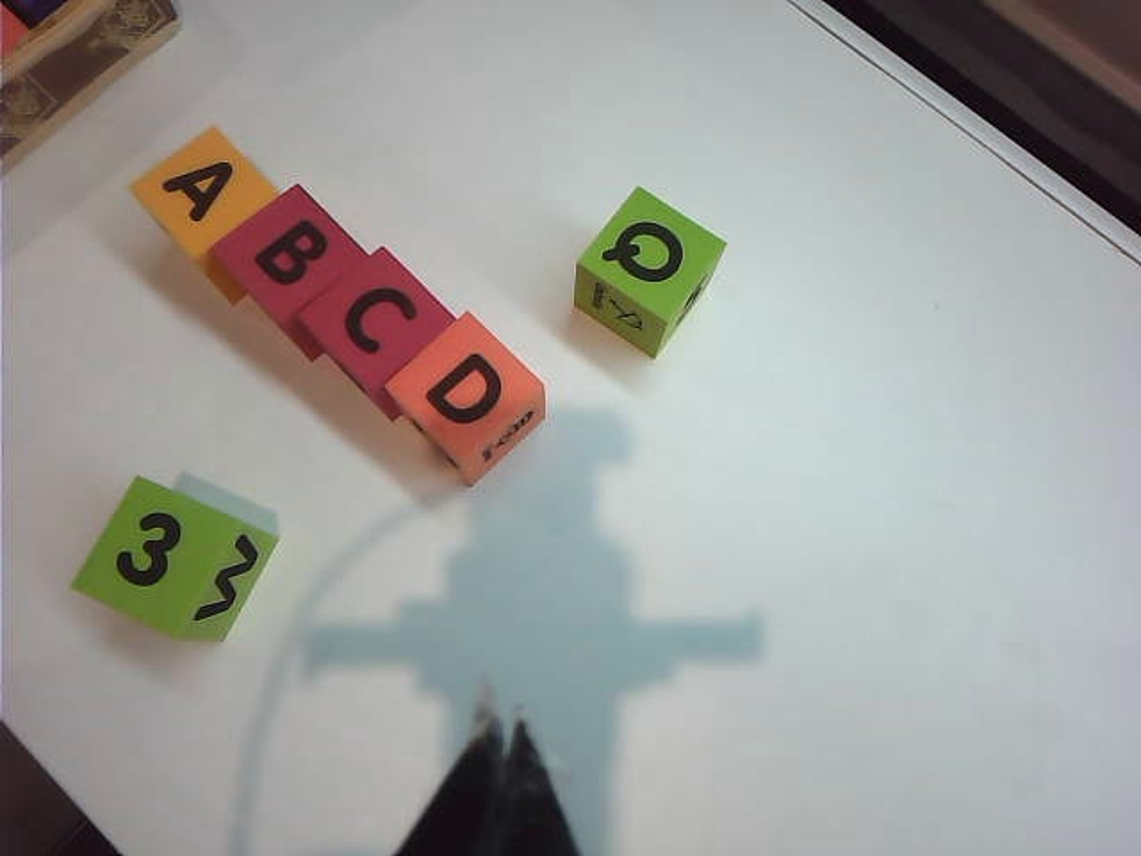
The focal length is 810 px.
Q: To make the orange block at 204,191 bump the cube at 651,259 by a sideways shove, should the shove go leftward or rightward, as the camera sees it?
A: rightward
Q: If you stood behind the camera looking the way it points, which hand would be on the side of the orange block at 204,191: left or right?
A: left
